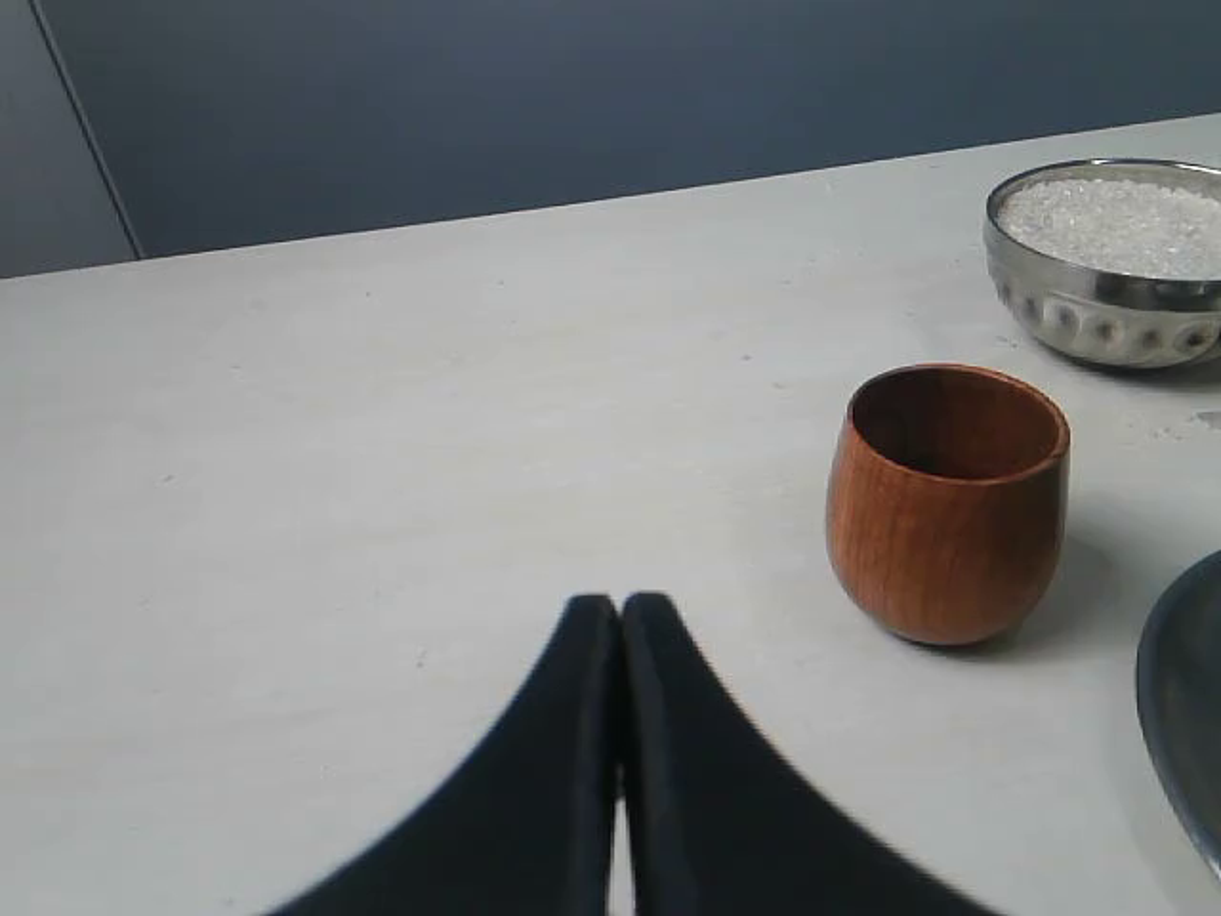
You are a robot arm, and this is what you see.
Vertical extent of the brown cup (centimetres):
7.9
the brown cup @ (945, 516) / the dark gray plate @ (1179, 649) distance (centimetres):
8.9
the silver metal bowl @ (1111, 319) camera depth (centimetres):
40.6
